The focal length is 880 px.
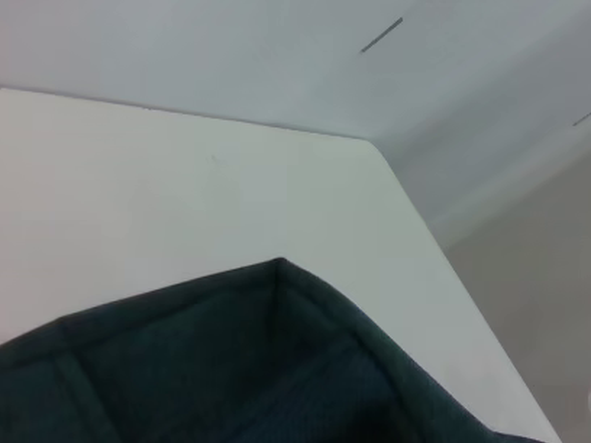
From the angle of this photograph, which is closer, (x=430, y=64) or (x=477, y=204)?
(x=430, y=64)

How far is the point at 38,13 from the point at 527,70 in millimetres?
643

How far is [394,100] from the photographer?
85.2cm

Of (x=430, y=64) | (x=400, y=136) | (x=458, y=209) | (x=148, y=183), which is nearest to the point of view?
(x=148, y=183)

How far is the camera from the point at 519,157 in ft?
4.382

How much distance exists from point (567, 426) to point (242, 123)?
1.166 meters

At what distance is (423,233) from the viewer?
0.897 metres

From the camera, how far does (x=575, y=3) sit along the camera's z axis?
0.858 metres

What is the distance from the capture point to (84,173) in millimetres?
526

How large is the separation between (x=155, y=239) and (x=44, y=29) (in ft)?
0.460

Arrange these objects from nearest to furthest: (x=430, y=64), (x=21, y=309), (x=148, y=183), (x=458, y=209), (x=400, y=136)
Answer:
(x=21, y=309)
(x=148, y=183)
(x=430, y=64)
(x=400, y=136)
(x=458, y=209)

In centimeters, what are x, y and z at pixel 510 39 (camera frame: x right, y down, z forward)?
(21.2, -17.9, 85.9)

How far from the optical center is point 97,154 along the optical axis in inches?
21.53

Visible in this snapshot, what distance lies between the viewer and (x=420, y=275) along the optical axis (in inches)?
32.74

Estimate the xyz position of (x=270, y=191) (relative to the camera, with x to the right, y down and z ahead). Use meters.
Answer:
(-0.020, -0.023, 0.694)

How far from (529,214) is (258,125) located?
0.994 metres

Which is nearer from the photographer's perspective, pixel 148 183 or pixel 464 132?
pixel 148 183

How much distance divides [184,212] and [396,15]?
9.31 inches

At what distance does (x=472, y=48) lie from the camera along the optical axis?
0.827 meters

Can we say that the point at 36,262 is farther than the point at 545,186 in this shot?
No

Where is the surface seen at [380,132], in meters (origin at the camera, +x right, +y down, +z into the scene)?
(0.089, -0.093, 0.917)

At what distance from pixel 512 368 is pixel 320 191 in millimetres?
289

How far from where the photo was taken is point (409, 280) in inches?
31.76
